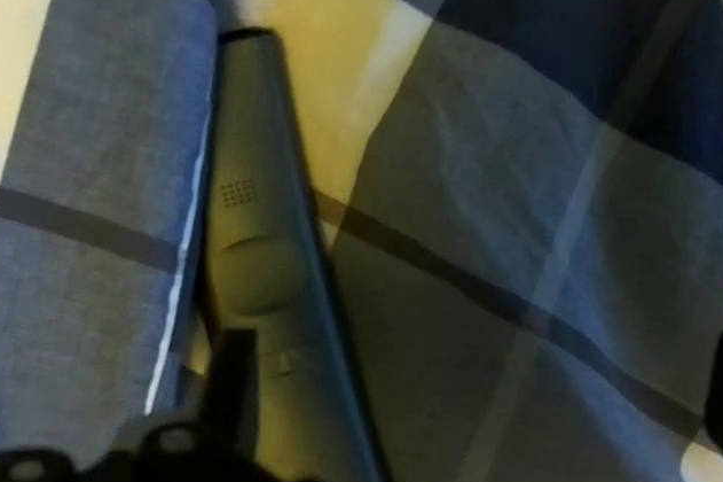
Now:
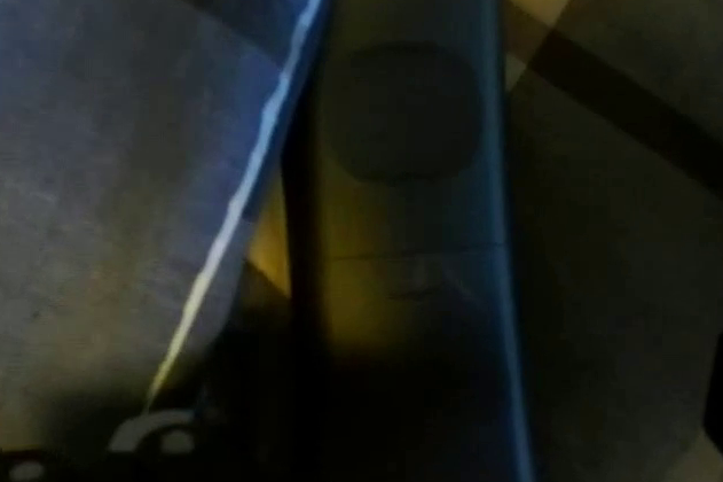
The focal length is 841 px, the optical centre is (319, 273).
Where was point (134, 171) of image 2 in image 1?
[106, 339]
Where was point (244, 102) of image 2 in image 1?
[157, 294]
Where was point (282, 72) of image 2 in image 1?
[176, 274]
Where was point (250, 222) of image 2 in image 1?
[174, 352]
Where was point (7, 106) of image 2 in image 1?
[39, 321]
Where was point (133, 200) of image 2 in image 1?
[108, 353]
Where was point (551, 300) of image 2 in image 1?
[373, 363]
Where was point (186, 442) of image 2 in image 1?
on the gripper
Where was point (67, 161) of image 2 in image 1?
[71, 341]
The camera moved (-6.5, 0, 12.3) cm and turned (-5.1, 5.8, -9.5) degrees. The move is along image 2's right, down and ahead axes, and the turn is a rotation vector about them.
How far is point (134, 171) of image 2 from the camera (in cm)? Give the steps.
Match in image 1: (106, 339)
Lens distortion: small
Corrected for the turn = (106, 339) rotated by (5.1, -5.8, 9.5) degrees = (11, 221)
Shift in x = 11 - 134 = -123 px
Pixels from centre = 11 - 319 = -308 px
Depth = (focal length · move right - pixels from centre · move ahead) / shift = (841 · (-6.5) - (-308) · 12.3) / (-123) = (-5466.5 - (-3788.4)) / (-123) = -1678.1 / (-123) = 13.6 cm
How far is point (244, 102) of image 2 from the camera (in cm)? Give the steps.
Match in image 1: (157, 294)
Lens distortion: small
Corrected for the turn = (157, 294) rotated by (5.1, -5.8, 9.5) degrees = (71, 184)
Shift in x = 71 - 244 = -173 px
Pixels from centre = 71 - 319 = -248 px
Depth = (focal length · move right - pixels from centre · move ahead) / shift = (841 · (-6.5) - (-248) · 12.3) / (-173) = (-5466.5 - (-3050.4)) / (-173) = -2416.1 / (-173) = 14.0 cm
